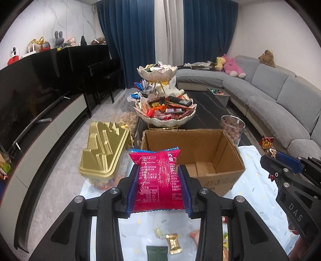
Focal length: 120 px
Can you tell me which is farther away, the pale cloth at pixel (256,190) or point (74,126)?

The farther one is point (74,126).

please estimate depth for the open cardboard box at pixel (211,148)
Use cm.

Estimated at 36.7 centimetres.

